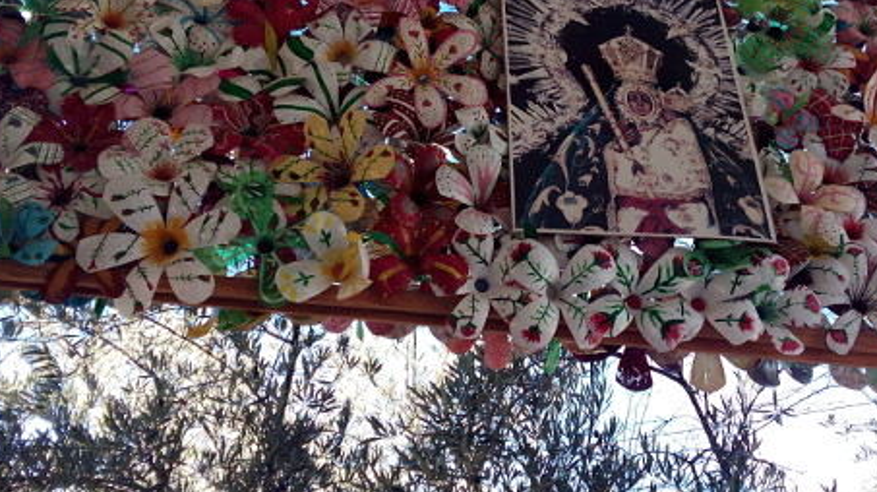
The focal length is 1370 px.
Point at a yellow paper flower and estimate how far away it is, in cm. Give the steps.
Location: (337, 165)
Endpoints: (302, 192), (390, 146)
Apparent size = sqrt((390 - 302)^2 + (192 - 146)^2) = 99 px
Physical size: about 13.3 cm
Depth = focal length * physical size / apparent size = 1370 * 13.3 / 99 = 184.1 cm
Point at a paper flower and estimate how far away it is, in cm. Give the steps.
Location: (159, 241)
Endpoints: (88, 270), (227, 210)
Apparent size = sqrt((227 - 88)^2 + (270 - 210)^2) = 151 px
Physical size: about 19.0 cm
Depth = focal length * physical size / apparent size = 1370 * 19.0 / 151 = 172.4 cm
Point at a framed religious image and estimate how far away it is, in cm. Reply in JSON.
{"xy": [626, 111], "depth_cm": 202.8}
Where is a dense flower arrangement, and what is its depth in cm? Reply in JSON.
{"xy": [390, 115], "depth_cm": 194.3}
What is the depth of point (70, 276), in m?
1.700
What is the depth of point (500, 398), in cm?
235.1
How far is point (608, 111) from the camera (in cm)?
201.6
